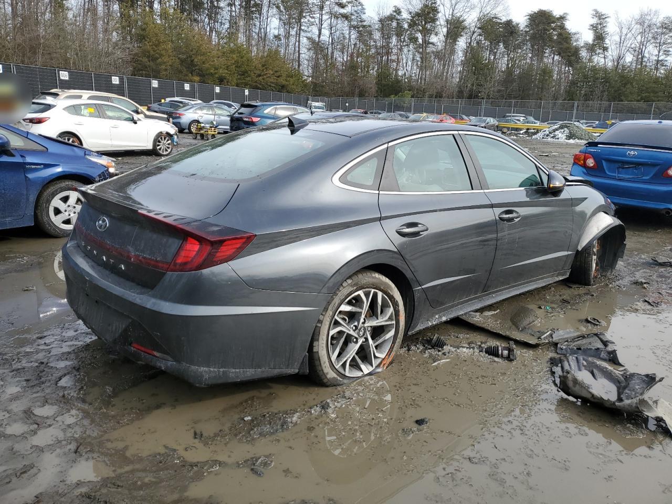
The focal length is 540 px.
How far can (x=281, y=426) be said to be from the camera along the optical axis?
9.27ft

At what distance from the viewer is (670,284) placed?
5.64 meters

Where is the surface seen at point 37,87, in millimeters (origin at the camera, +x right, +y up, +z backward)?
(-15320, 8421, -27578)

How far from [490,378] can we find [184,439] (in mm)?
1924

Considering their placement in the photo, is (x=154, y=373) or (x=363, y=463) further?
(x=154, y=373)

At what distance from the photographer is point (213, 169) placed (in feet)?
10.6

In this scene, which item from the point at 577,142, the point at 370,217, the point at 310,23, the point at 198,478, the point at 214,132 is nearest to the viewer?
the point at 198,478

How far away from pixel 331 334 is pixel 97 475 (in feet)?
4.29

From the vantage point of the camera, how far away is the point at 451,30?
67875mm

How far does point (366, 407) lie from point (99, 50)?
40087 millimetres

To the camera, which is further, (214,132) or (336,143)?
(214,132)

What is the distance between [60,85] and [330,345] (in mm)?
31833

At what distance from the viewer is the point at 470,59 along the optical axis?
67.8 meters

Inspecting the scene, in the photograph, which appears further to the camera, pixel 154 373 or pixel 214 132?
pixel 214 132

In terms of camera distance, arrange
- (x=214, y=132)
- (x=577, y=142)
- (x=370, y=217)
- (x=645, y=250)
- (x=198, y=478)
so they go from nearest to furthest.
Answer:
1. (x=198, y=478)
2. (x=370, y=217)
3. (x=645, y=250)
4. (x=214, y=132)
5. (x=577, y=142)

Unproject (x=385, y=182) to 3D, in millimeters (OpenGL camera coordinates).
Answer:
(304, 427, -3297)

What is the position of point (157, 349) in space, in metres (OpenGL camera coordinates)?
(-0.88, -0.48, -2.65)

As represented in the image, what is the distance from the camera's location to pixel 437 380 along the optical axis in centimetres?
340

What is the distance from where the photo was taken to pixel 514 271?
4.13m

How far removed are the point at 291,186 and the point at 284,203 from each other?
130 millimetres

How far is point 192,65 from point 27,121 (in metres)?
37.3

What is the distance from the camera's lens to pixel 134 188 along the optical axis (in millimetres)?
3129

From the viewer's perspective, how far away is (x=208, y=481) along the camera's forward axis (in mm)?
2389
